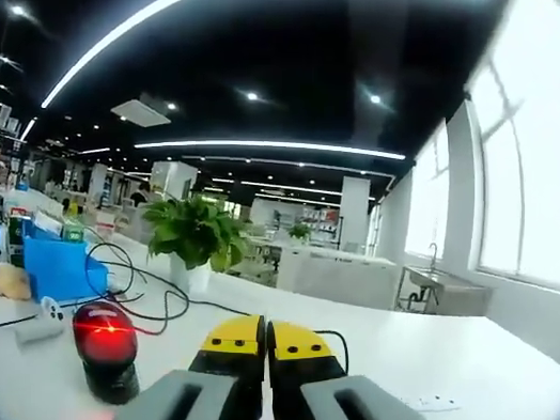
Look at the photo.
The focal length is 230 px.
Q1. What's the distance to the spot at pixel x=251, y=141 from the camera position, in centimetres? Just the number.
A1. 413.5

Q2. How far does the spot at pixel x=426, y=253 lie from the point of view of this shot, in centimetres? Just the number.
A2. 257.8

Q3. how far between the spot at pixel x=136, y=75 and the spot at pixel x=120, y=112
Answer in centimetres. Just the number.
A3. 110.3

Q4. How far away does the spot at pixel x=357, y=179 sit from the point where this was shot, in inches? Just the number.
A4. 196.2

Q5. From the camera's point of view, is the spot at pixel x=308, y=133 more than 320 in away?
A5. No

